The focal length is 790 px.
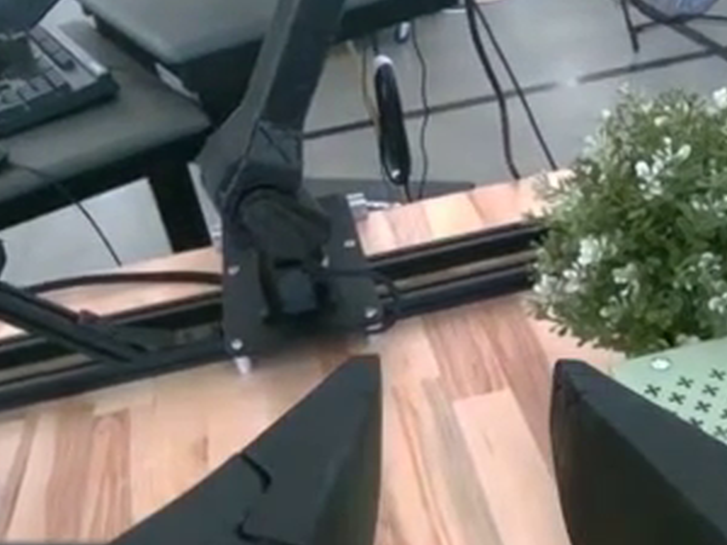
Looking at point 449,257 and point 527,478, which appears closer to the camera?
point 527,478

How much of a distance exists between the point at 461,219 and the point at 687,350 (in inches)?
15.17

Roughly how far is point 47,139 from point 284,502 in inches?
36.33

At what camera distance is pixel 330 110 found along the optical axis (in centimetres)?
313.6

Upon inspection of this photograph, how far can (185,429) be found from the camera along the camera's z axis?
1.906 feet

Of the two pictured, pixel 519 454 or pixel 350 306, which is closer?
pixel 519 454

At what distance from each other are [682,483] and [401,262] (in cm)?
60.9

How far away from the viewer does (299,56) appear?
56.0 cm

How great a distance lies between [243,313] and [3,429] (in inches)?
7.91

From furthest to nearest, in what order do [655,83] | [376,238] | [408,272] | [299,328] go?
[655,83], [376,238], [408,272], [299,328]

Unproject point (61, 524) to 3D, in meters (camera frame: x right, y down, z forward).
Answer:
(-0.197, 0.165, 0.527)

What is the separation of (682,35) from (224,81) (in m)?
2.801

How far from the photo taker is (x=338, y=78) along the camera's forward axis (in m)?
3.368

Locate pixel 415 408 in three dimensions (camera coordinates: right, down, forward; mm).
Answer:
(38, 96, 560)

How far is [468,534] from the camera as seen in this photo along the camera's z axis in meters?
0.468

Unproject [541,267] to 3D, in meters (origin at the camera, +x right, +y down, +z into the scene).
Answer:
(0.102, -0.003, 0.448)

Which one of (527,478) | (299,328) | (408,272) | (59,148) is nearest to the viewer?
(527,478)

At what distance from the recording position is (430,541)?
0.469 meters

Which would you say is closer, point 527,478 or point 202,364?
point 527,478

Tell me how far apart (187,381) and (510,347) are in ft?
0.829

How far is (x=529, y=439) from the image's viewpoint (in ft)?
1.705

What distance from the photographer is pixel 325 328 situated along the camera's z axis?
0.625 metres

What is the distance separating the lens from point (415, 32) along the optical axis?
367.0cm
